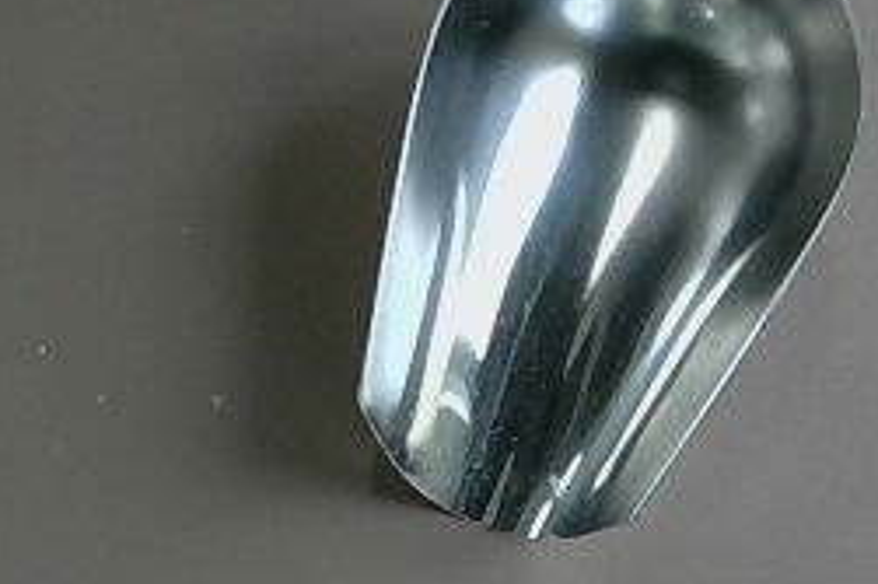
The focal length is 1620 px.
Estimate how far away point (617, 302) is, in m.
0.367
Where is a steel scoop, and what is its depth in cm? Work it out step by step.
Position in the image: (638, 89)
Edges: (443, 8), (857, 111)
Apparent size = sqrt((857 - 443)^2 + (111 - 8)^2) = 427 px
Actual size: about 9.5 cm
Depth = focal length * actual size / apparent size = 1620 * 9.5 / 427 = 36.0 cm
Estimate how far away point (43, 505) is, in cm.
38.1
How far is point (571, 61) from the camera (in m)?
0.376
